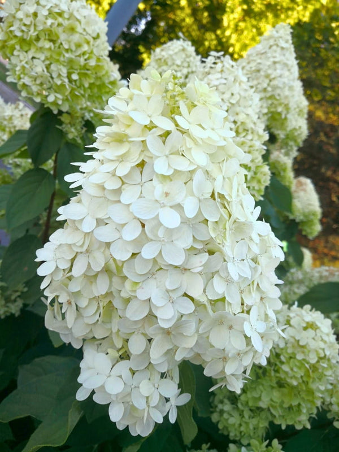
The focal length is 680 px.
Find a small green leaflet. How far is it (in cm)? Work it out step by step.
Pixel: (188, 407)
Opposite edges: (186, 361), (187, 443)
Apparent size = √((187 − 186)² + (443 − 361)²) = 82 px
Actual size ≈ 5.3 cm
Depth = focal length × actual size ÷ apparent size = 680 × 5.3 ÷ 82 = 44.0 cm
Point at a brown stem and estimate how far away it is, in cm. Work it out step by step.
Pixel: (50, 205)
Opposite edges: (43, 244), (57, 152)
Apparent size = √((57 − 43)² + (244 − 152)²) = 93 px
Actual size ≈ 8.9 cm
Depth = focal length × actual size ÷ apparent size = 680 × 8.9 ÷ 93 = 65.1 cm
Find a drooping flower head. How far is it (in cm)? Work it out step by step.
Pixel: (161, 255)
Opposite edges: (147, 433), (169, 72)
Apparent size = √((169 − 147)² + (433 − 72)²) = 362 px
Actual size ≈ 20.4 cm
Depth = focal length × actual size ÷ apparent size = 680 × 20.4 ÷ 362 = 38.3 cm
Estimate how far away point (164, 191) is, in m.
0.371
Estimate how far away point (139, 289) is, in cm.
36.8
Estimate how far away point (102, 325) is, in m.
0.393
